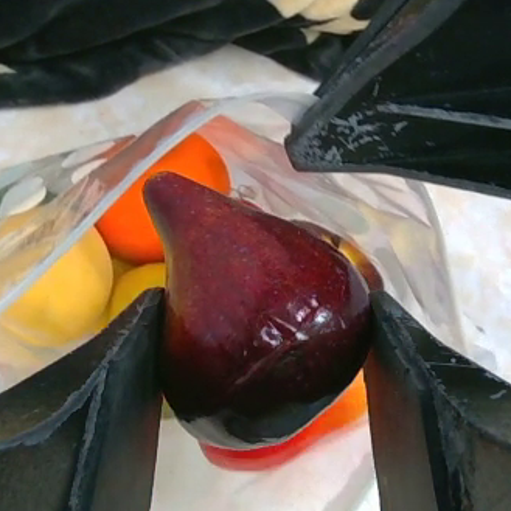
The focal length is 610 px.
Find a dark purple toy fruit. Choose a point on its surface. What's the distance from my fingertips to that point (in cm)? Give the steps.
Where the fingertips would meet: pixel (268, 307), depth ~ 14.9 cm
Dark purple toy fruit: pixel (257, 316), depth ~ 11.6 cm
Ahead = object depth - fingertip depth = 11.6 - 14.9 = -3.3 cm
Right of the fingertips ~ -0.2 cm
Down from the fingertips ~ -0.3 cm
Straight-line distance = sqrt(ahead**2 + right**2 + down**2) = sqrt((-3.3)**2 + (-0.2)**2 + (-0.3)**2) = 3.3 cm
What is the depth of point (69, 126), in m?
0.44
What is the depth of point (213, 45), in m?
0.48
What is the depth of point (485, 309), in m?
0.46
